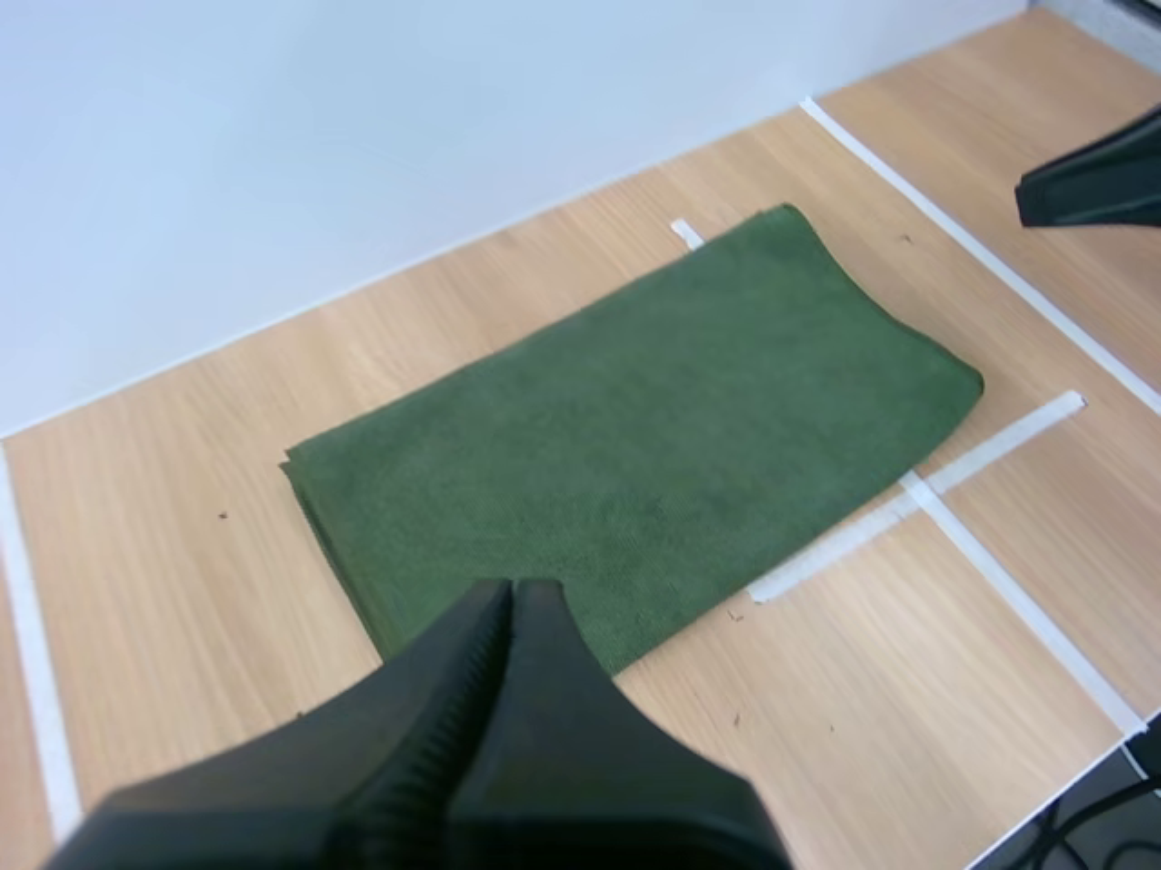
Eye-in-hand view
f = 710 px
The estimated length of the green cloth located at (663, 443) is 0.356 m.
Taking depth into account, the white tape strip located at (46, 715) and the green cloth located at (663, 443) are 0.334 m apart.
